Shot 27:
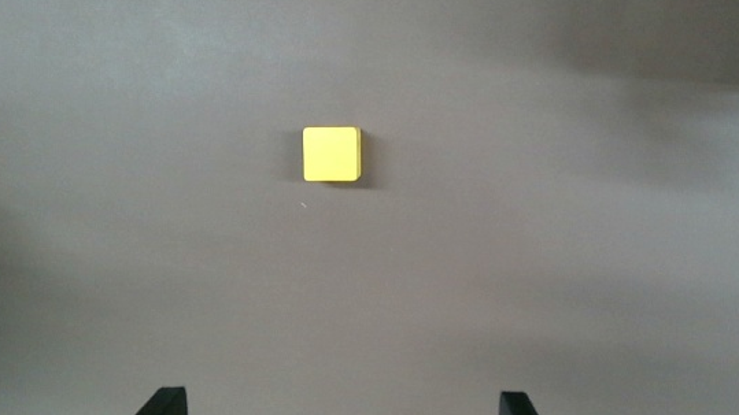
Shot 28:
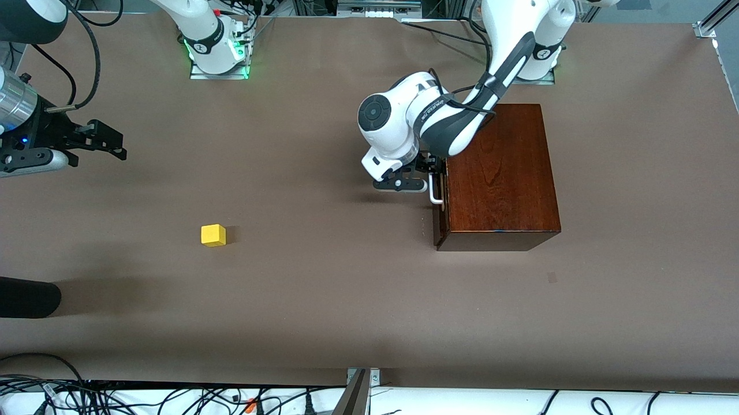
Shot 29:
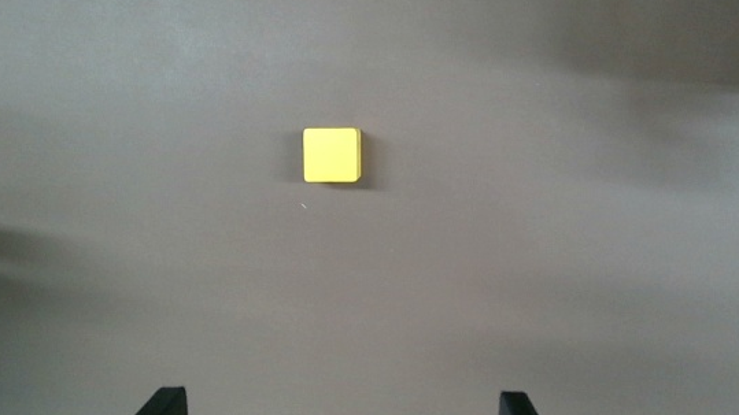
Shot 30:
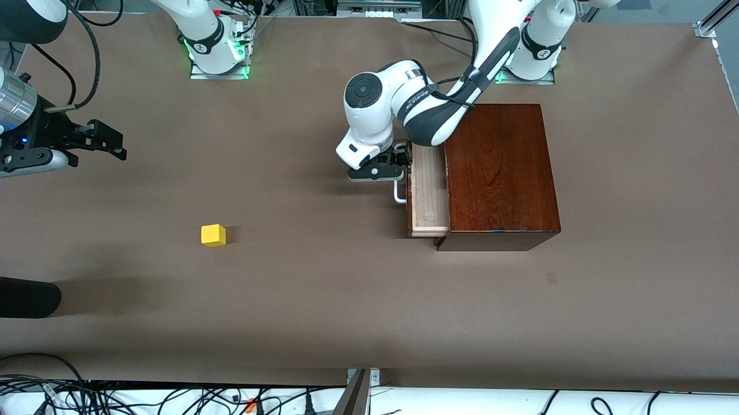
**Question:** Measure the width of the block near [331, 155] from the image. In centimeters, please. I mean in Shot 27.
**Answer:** 5.4

